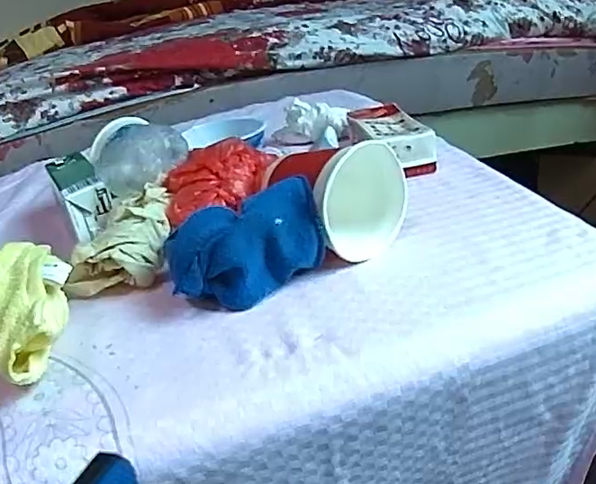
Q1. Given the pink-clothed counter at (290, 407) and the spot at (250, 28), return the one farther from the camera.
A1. spot at (250, 28)

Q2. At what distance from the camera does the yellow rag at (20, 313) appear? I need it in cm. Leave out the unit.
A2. 26.4

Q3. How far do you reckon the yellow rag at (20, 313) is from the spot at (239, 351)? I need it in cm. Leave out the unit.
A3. 12.0

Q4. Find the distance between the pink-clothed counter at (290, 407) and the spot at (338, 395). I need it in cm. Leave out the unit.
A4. 2.4

